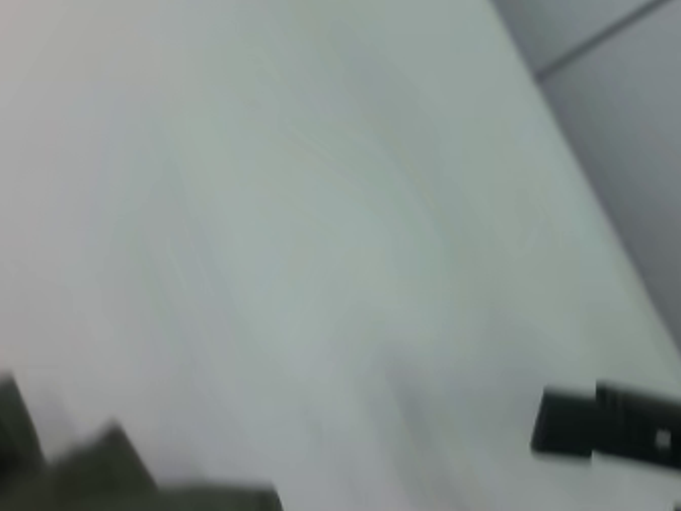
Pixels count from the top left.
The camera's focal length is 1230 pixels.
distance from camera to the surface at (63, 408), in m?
0.328 m from the camera.
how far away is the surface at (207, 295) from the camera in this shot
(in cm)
The depth is 39.1 cm.
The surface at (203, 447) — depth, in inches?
14.2 in.
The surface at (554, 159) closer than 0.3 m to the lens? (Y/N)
N
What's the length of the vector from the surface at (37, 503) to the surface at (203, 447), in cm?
Around 6.9 cm, point to point.
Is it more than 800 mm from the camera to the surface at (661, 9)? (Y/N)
N
